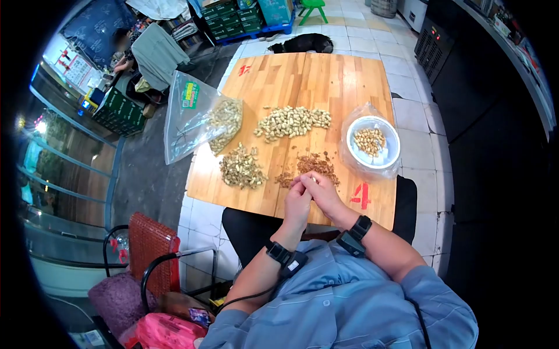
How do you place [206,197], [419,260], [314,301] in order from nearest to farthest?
[314,301] < [419,260] < [206,197]

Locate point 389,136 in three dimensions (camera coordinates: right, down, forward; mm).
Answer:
(333, -122, 523)

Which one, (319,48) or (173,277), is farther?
(319,48)

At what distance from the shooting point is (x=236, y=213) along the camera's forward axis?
0.62 metres

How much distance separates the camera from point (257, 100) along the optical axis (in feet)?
2.40

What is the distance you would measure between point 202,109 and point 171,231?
27.55 inches

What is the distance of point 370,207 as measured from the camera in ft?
1.73

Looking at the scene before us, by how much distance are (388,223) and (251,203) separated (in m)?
0.47

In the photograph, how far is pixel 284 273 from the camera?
1.202 ft

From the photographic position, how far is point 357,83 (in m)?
0.68

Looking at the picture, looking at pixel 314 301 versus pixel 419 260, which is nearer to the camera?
pixel 314 301

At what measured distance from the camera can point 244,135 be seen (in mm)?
681

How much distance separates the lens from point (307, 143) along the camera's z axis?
2.046 ft

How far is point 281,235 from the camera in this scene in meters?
0.40

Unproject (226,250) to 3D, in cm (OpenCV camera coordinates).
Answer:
(-45.9, 56.3, 116.1)

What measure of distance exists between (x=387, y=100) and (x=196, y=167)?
0.87m

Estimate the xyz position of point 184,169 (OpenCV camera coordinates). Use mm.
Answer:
(-938, -34, 1395)

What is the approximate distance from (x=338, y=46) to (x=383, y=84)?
1373 millimetres

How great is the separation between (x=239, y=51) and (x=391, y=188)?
89.58 inches

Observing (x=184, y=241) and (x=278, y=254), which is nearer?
(x=278, y=254)

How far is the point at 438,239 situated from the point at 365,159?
3.384ft

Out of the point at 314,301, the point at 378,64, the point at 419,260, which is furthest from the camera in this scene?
the point at 378,64

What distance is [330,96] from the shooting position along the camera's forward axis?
67.3cm
